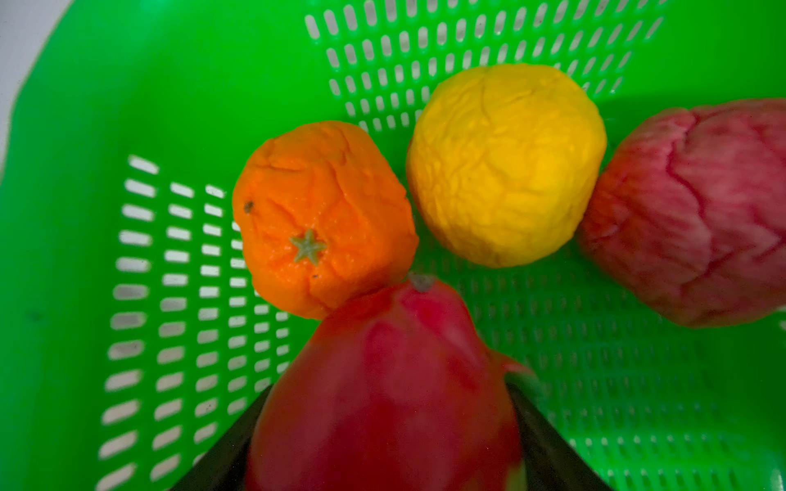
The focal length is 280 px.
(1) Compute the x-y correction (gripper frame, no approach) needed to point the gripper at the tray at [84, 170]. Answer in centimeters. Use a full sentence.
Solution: The alignment correction needed for the tray at [84, 170] in the gripper frame is 8.0 centimeters to the left and 7.0 centimeters up.
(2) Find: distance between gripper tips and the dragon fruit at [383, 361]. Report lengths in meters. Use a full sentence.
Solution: The separation between the fingertips and the dragon fruit at [383, 361] measures 0.040 meters.
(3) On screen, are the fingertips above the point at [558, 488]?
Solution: Yes.
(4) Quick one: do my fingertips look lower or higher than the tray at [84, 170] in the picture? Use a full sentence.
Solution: In the picture, the fingertips appear lower than the tray at [84, 170].
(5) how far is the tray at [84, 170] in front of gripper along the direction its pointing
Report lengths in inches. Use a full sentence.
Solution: Depth-wise, along the approach, the tray at [84, 170] lies in front of the fingers by 0.5 inches.
